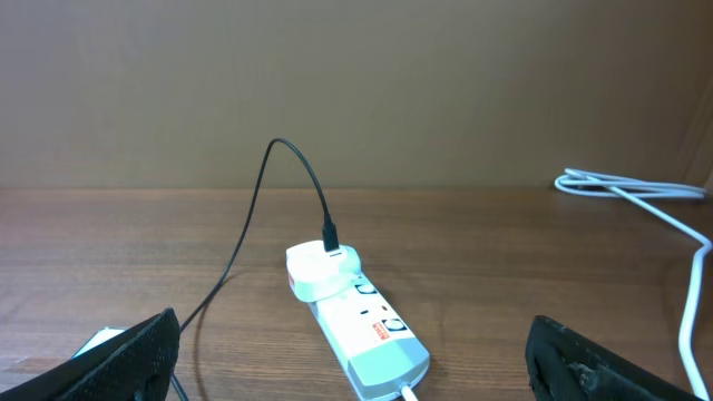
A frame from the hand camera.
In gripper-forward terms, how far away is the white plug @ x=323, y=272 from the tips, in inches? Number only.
8.2
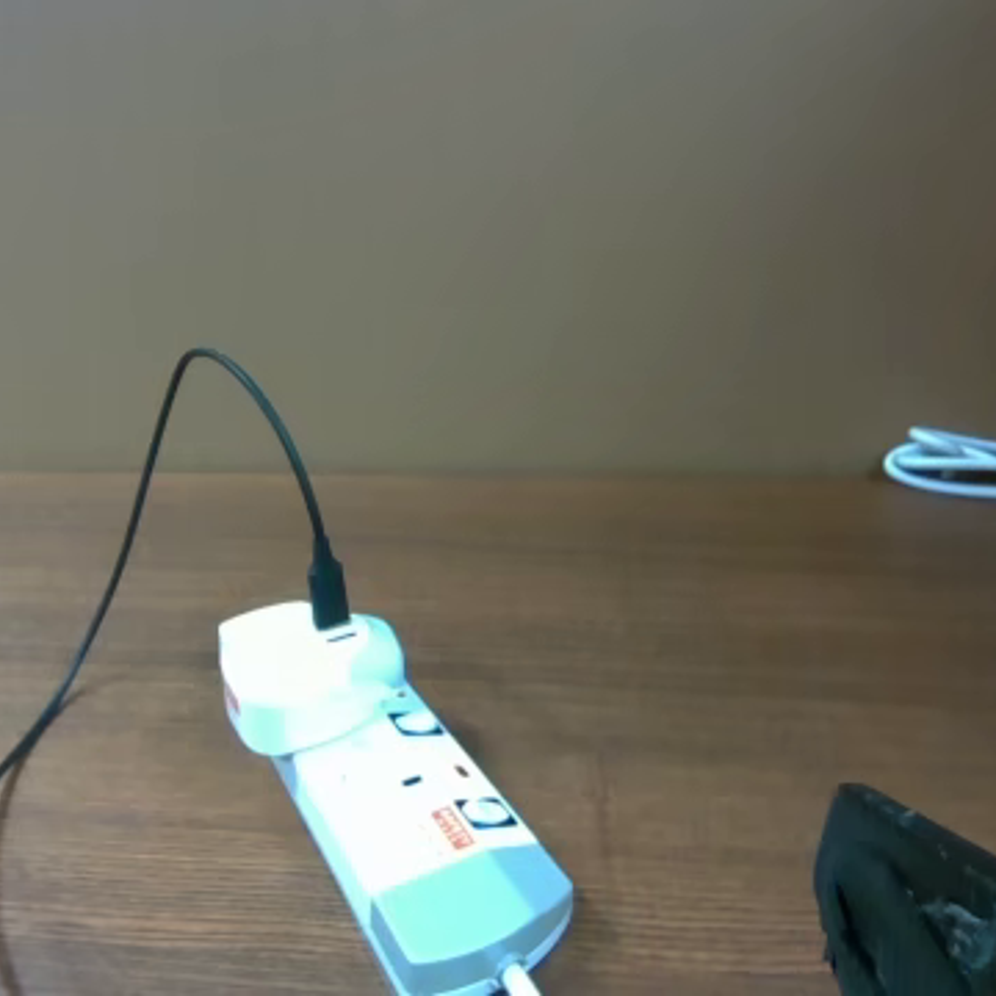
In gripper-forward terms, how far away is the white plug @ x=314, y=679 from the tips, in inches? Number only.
8.2
